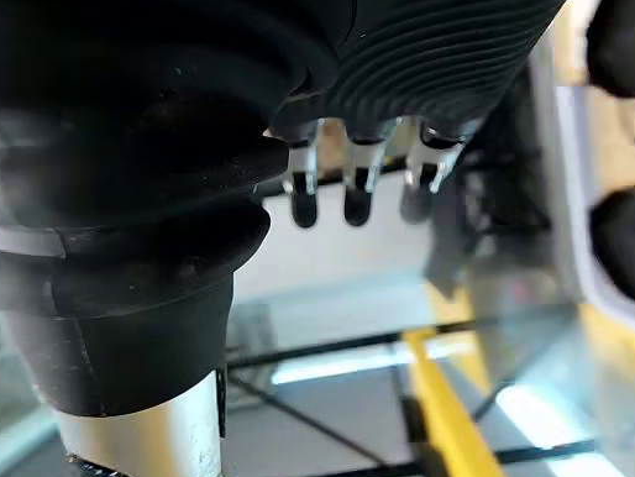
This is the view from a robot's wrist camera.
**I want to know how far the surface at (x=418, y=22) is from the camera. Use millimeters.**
It's 80 mm away.

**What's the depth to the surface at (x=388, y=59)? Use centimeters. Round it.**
Estimated at 9 cm.

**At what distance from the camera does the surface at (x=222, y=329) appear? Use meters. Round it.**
It's 0.08 m away.

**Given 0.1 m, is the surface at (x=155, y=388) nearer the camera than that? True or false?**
true

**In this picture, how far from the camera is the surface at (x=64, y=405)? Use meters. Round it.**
Approximately 0.06 m.

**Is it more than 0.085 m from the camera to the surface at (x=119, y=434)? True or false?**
false

